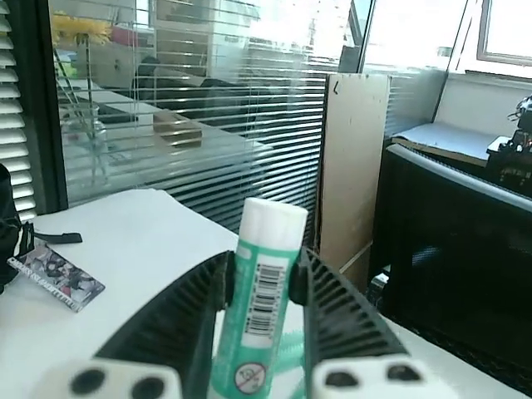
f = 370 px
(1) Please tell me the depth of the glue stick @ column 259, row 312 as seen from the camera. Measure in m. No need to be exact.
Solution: Roughly 0.13 meters
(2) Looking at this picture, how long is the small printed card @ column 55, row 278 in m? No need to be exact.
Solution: Roughly 0.10 meters
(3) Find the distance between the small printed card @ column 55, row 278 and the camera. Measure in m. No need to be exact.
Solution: Roughly 0.44 meters
